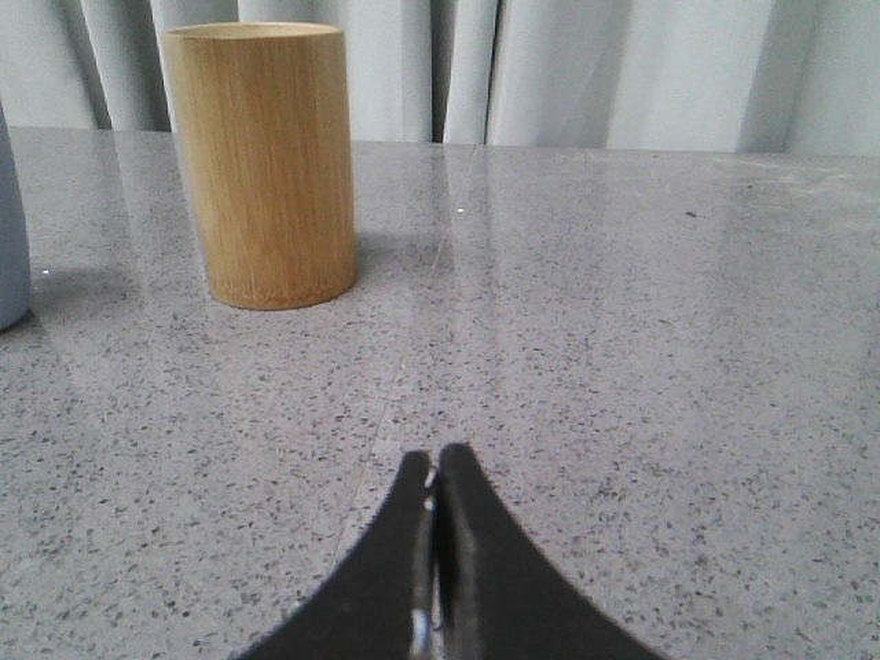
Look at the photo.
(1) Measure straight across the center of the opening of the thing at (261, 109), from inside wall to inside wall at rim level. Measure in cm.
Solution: 7.5 cm
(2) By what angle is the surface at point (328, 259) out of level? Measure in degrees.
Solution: 90 degrees
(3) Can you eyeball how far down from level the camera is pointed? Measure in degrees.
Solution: 28 degrees
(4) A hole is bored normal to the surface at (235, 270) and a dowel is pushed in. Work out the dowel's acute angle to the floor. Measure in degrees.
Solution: 3 degrees
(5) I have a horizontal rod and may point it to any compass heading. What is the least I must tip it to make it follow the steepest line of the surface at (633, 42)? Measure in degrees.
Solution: 90 degrees
